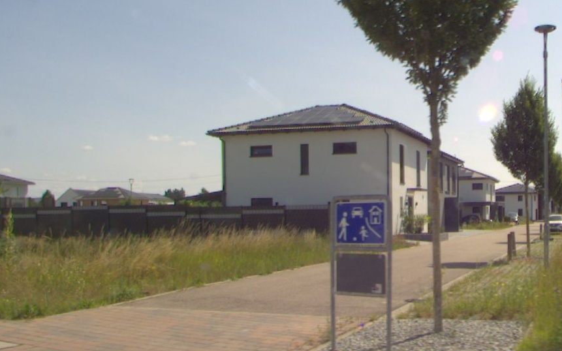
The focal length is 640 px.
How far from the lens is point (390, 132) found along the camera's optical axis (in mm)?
35759

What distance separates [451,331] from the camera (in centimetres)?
703

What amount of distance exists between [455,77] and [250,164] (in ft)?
106

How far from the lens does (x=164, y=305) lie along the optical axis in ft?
36.5

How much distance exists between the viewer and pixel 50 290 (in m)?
11.5

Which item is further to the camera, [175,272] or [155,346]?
[175,272]

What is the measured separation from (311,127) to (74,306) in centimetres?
2747

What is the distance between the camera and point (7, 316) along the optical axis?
1020 centimetres

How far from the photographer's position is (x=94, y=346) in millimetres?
7893

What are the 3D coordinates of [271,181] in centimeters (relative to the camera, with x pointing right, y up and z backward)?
(-49, -30, -3884)

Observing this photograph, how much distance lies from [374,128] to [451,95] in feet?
93.9

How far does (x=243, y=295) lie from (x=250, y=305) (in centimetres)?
140

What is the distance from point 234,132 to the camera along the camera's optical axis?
39.5 metres

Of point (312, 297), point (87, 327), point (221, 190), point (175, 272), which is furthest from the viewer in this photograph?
point (221, 190)

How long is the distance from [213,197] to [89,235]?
7961 mm

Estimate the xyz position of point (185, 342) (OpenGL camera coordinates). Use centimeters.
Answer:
(-109, -189, -775)

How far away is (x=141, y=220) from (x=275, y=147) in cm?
847

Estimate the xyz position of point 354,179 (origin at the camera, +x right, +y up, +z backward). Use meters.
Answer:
(4.25, -0.18, -36.57)

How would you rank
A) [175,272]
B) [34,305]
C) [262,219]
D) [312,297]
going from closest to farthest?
[34,305]
[312,297]
[175,272]
[262,219]

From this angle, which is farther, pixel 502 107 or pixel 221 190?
pixel 221 190

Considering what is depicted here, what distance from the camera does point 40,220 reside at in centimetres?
4141

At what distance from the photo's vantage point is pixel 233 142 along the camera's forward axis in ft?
132
